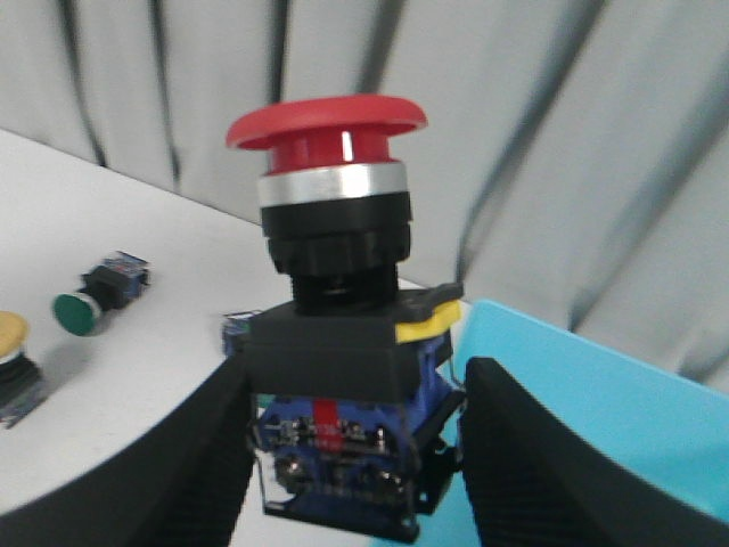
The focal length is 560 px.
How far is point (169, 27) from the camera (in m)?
0.497
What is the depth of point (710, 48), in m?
0.359
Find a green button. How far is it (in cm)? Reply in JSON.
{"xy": [74, 313], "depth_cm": 44.7}
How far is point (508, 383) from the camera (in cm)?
10.0
